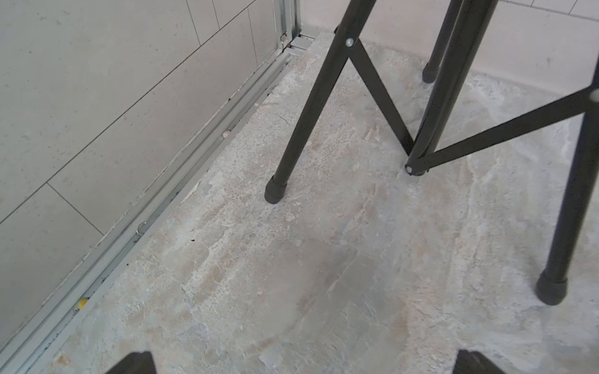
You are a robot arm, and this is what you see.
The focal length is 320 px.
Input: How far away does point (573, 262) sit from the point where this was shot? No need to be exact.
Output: 10 inches
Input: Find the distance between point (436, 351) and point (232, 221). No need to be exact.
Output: 8 inches
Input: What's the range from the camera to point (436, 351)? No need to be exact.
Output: 9 inches
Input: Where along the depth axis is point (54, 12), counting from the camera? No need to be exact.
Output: 9 inches
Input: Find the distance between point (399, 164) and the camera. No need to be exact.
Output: 13 inches
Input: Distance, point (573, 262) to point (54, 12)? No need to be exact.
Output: 17 inches
